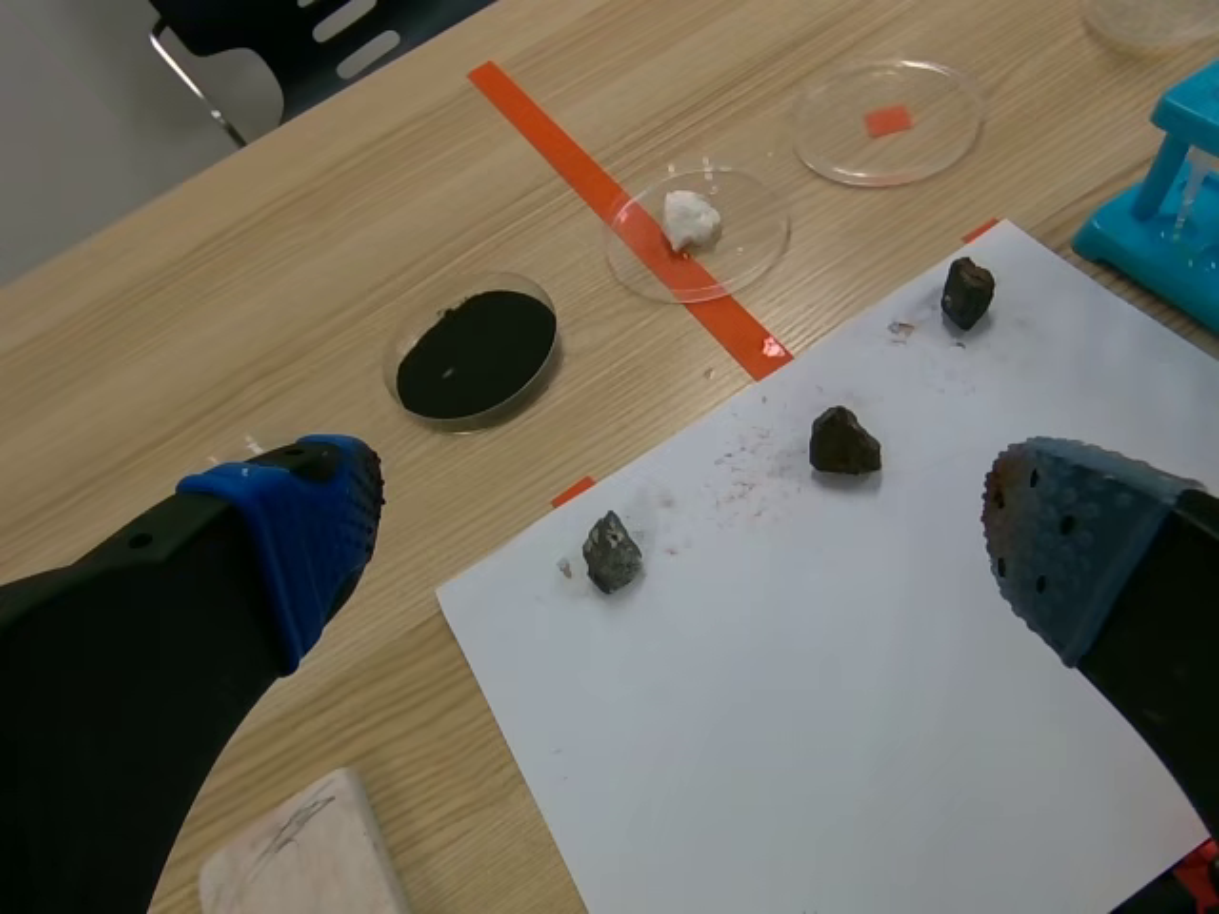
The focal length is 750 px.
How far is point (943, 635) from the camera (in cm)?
25.3
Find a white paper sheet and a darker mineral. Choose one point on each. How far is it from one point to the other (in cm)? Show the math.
White paper sheet: at (810, 718), depth ≈ 25.0 cm
Darker mineral: at (840, 448), depth ≈ 27.9 cm
Difference in the image plane ≈ 9.4 cm
Depth difference = 27.9 - 25.0 = 2.9 cm
Total distance = sqrt(difference in the image plane^2 + depth difference^2) = sqrt(9.4^2 + 2.9^2) = 9.8 cm
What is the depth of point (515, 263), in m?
0.39
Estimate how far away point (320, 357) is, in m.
0.39
